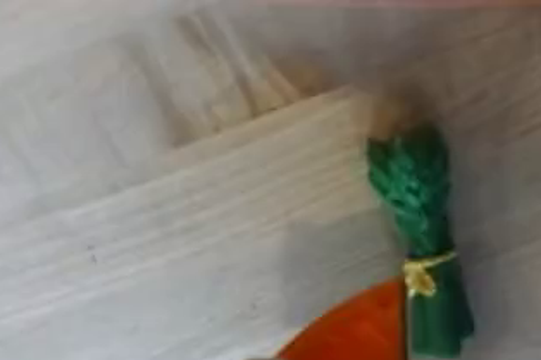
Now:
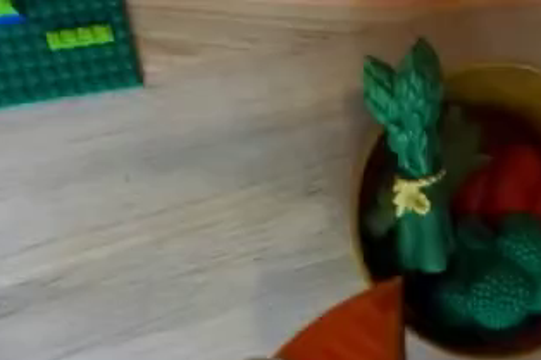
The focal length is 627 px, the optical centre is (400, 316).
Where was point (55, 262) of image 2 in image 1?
out of view
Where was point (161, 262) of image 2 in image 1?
out of view
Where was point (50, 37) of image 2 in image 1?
out of view
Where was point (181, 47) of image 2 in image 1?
out of view
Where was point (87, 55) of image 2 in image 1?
out of view
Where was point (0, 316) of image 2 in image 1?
out of view
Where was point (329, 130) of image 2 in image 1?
out of view
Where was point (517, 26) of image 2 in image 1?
out of view
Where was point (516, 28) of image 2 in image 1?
out of view
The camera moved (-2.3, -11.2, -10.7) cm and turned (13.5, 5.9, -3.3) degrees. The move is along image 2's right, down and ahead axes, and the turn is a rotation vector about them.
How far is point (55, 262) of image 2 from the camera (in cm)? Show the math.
Same point in image 1: out of view, so can't triangulate
Estimated depth ~ 35.3 cm
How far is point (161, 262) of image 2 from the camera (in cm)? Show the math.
Same point in image 1: out of view, so can't triangulate
Estimated depth ~ 36.3 cm
